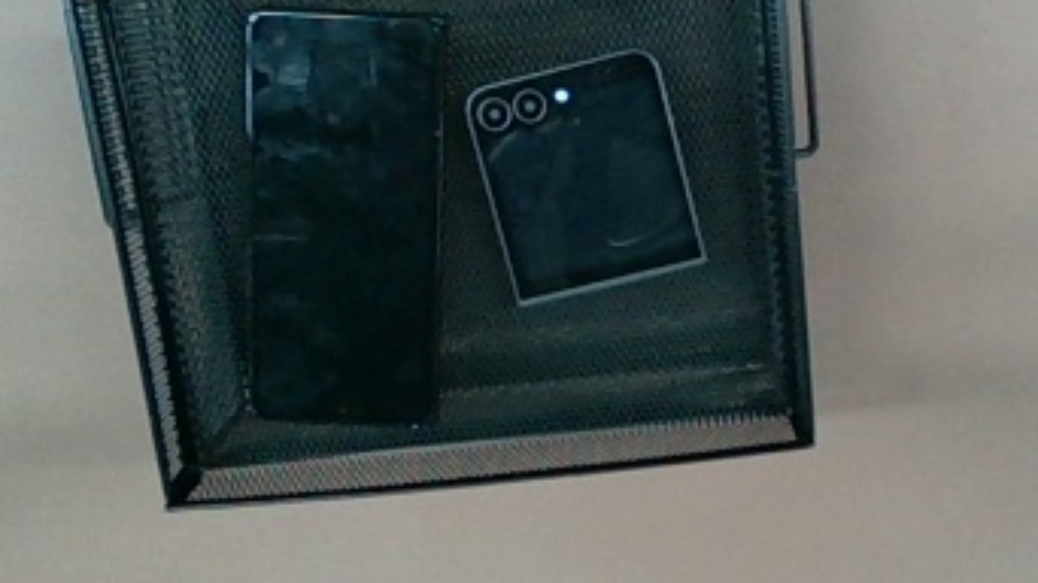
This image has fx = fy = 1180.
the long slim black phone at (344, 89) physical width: 3 inches
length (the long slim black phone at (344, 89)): 6 inches
